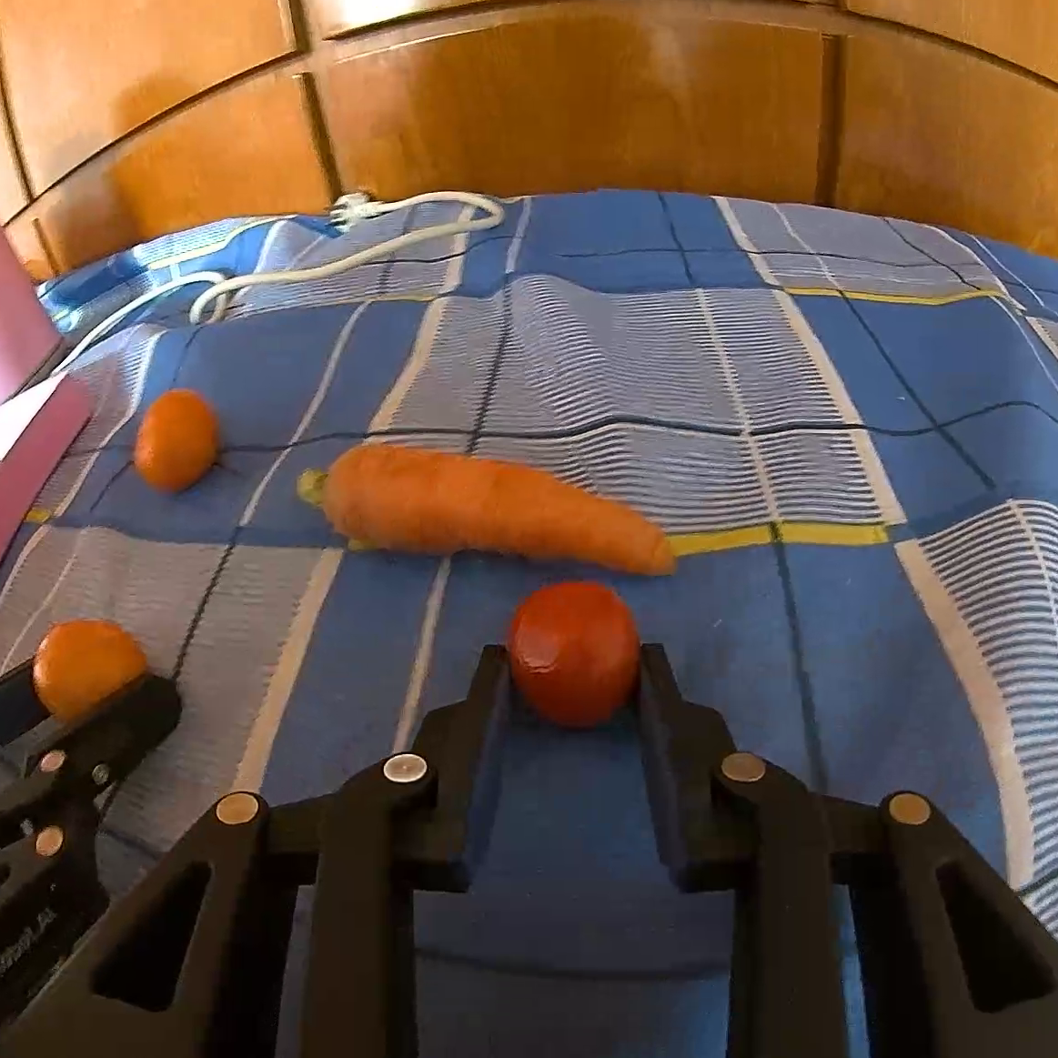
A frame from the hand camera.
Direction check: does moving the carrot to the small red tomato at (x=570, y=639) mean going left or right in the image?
right

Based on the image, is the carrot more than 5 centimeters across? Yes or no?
no

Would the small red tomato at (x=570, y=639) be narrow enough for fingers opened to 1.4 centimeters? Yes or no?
no

